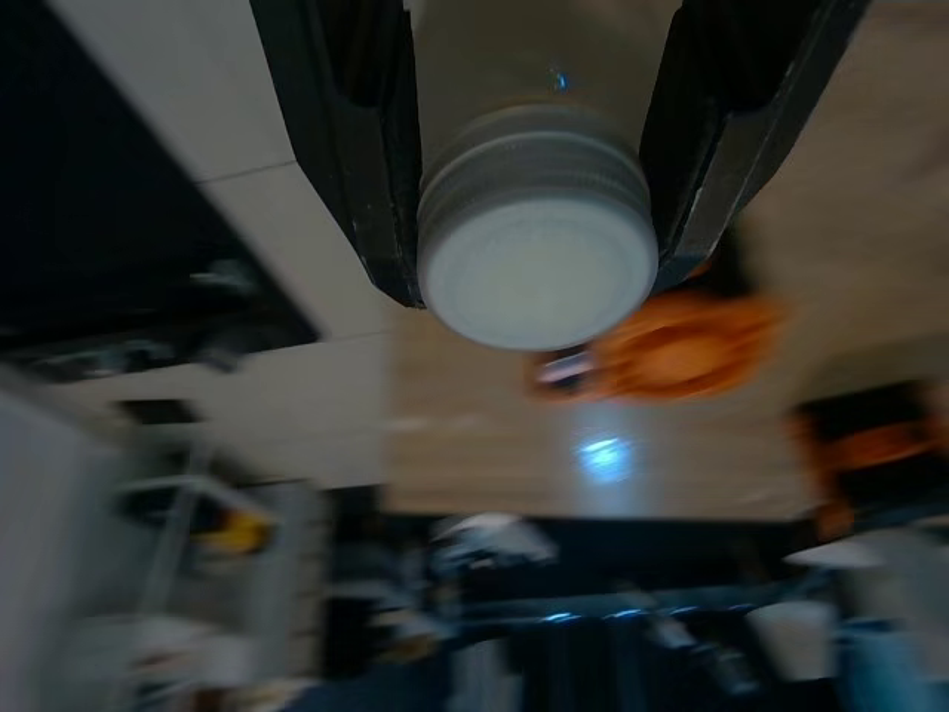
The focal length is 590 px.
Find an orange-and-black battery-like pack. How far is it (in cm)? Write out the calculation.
Pixel: (875, 448)
Endpoints: (860, 392), (888, 526)
Apparent size = √((888 − 860)² + (526 − 392)²) = 137 px
Real size ≈ 8.3 cm
Depth = focal length × real size ÷ apparent size = 590 × 8.3 ÷ 137 = 35.7 cm
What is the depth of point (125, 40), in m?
0.84
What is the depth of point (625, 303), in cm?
8.5
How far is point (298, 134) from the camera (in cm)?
6.8
